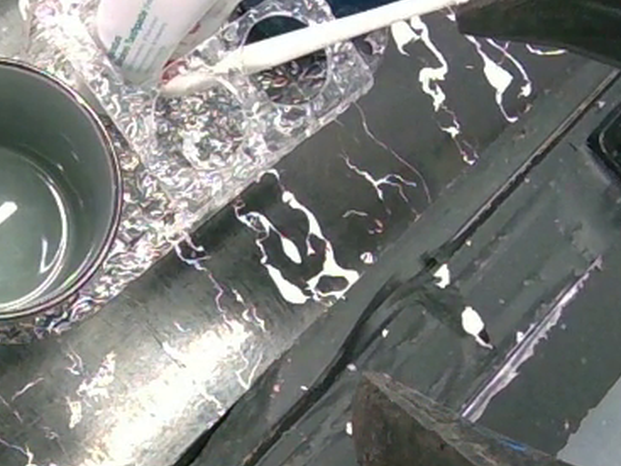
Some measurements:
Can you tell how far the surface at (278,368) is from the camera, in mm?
364 millimeters.
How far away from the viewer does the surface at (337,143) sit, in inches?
15.7 inches.
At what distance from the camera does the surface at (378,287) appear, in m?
0.398 meters.
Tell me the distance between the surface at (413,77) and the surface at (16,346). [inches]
10.1 inches.
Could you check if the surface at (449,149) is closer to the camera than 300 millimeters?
Nope.
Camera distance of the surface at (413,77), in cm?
42.6 centimeters.
